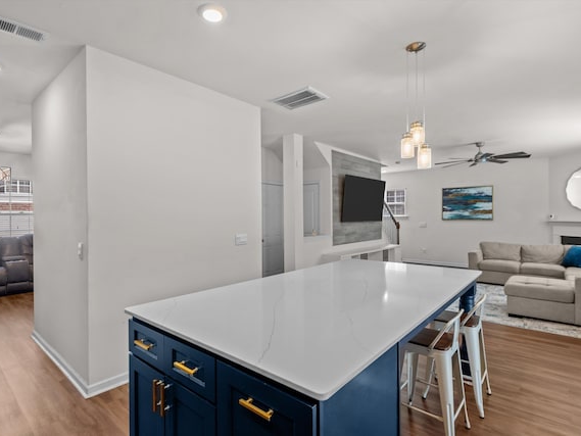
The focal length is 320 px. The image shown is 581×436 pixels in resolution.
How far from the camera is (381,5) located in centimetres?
199

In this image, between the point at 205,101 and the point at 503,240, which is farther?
the point at 503,240

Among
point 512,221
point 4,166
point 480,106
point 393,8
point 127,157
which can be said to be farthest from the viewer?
point 512,221

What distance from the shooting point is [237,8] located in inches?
78.2

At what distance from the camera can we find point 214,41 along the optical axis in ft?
7.72

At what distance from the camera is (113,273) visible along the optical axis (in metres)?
2.47

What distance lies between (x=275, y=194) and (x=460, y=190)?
5.14 meters

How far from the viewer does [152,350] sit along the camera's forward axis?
4.67 ft

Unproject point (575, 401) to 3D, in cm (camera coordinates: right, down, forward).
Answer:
(202, 130, 236)

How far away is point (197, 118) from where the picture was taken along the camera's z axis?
121 inches

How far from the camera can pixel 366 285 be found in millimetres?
2149

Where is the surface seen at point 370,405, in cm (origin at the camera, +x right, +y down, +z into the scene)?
(28, 66, 114)

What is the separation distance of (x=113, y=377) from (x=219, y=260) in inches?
51.5

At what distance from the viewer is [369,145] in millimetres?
5927

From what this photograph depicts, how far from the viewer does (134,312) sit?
1520 millimetres

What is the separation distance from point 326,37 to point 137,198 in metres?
1.93

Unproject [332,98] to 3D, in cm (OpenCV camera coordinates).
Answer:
(45, -130, 354)

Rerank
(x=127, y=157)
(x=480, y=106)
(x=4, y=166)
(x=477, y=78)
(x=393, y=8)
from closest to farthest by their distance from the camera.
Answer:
(x=393, y=8) → (x=127, y=157) → (x=477, y=78) → (x=480, y=106) → (x=4, y=166)

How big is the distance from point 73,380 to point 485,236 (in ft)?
28.0

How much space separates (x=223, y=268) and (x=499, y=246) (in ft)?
19.4

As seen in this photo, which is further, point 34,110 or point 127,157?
point 34,110

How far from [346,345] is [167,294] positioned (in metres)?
2.12
